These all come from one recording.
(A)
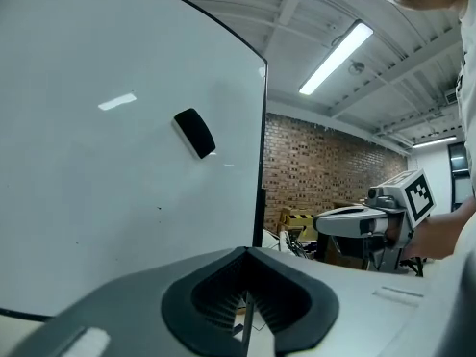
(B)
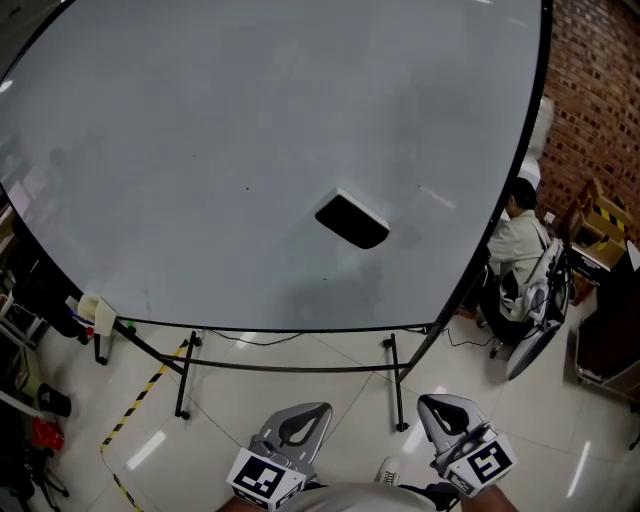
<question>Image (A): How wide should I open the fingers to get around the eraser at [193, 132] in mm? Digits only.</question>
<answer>59</answer>
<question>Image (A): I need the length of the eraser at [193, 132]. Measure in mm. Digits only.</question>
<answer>113</answer>
